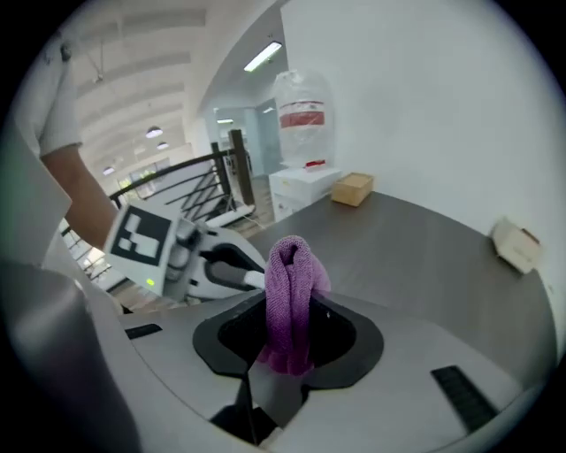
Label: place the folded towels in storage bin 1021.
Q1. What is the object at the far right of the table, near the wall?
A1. A small, pale box

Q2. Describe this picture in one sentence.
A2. A wide-angle view from a gripper shows a purple cloth held between its dark jaws over a dark grey table, with small boxes, a white wall, a railing and another hand-held device in the background.

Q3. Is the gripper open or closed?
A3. Closed on a cloth

Q4. Is the point at <285, 319> farther from the camera than the point at <196, 115>?
A4. nope

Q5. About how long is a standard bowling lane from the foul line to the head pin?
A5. About 18 metres (60 feet)

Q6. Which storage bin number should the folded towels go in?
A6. 1021

